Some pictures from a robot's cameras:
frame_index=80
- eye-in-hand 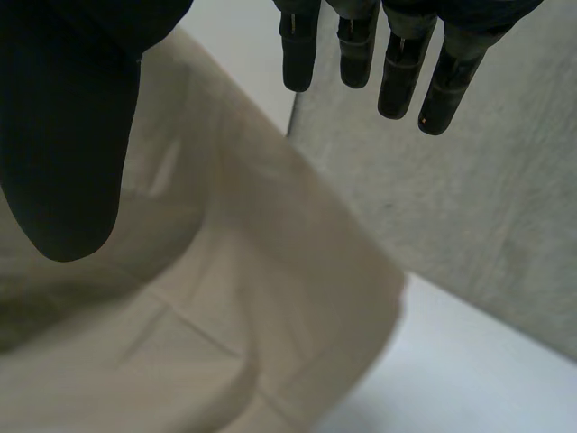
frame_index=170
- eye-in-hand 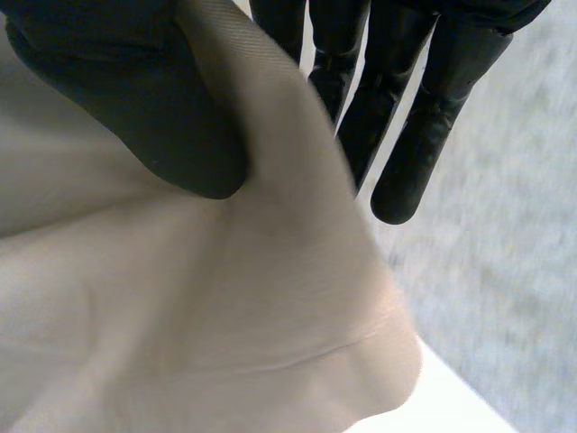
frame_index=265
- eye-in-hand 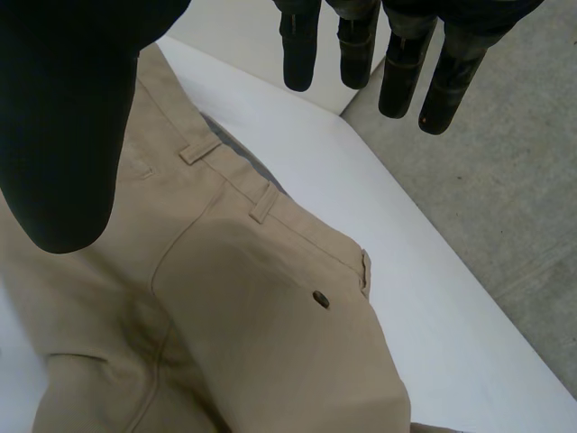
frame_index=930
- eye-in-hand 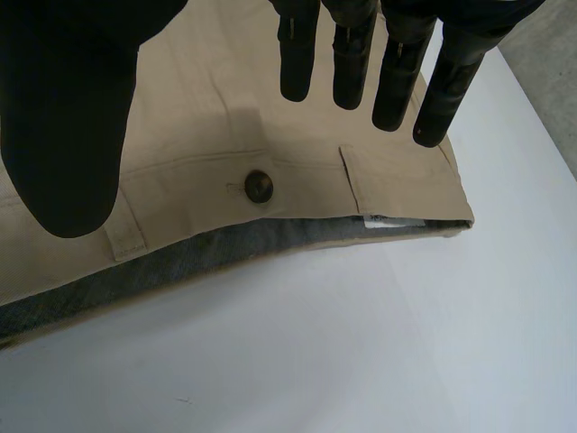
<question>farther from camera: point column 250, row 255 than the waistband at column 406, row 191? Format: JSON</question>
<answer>{"result": false}</answer>
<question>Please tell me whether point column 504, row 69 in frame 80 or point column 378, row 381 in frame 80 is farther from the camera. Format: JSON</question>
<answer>{"result": "point column 504, row 69 in frame 80"}</answer>
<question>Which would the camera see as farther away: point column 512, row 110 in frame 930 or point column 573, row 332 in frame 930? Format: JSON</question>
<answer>{"result": "point column 512, row 110 in frame 930"}</answer>
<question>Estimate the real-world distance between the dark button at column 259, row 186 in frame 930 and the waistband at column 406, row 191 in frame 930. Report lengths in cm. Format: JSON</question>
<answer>{"result_cm": 13.8}</answer>
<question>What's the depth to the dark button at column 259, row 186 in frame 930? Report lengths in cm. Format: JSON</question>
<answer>{"result_cm": 19.9}</answer>
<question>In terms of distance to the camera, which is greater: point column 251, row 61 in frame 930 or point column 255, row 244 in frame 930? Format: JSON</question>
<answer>{"result": "point column 251, row 61 in frame 930"}</answer>
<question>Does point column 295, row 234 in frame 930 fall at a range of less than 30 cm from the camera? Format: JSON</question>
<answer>{"result": true}</answer>
